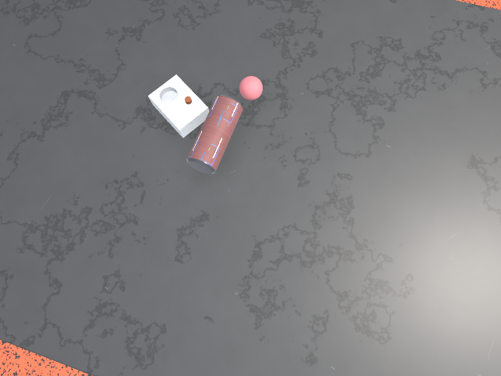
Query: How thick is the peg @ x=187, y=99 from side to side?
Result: 1 cm
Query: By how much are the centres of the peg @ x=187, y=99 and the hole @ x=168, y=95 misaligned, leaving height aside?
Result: 4 cm
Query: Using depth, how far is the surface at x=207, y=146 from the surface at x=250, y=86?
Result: 14 cm
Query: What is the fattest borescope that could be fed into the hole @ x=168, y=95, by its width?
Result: 3 cm
